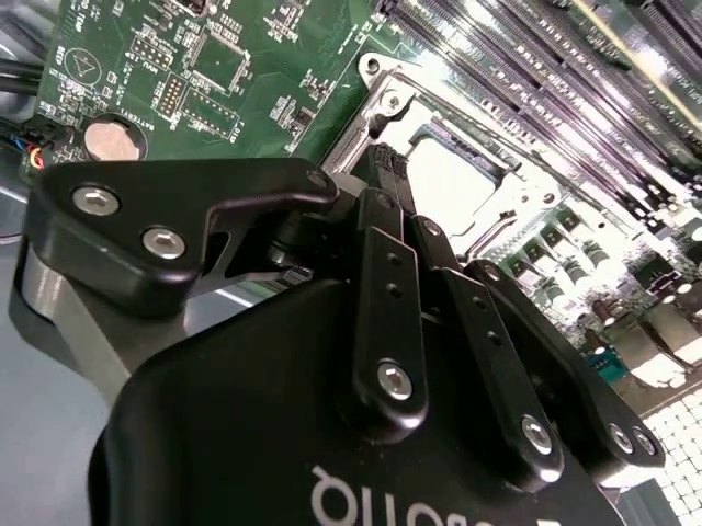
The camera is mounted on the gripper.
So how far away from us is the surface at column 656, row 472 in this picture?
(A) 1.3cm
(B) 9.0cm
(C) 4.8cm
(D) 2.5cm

(B)

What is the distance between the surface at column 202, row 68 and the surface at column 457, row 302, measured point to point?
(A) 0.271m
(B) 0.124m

(B)

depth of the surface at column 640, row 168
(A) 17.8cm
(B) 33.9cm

(A)

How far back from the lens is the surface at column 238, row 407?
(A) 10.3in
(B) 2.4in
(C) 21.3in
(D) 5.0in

(B)

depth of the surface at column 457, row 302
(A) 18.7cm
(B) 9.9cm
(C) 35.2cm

(B)

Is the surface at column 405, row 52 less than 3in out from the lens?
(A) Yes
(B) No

(B)

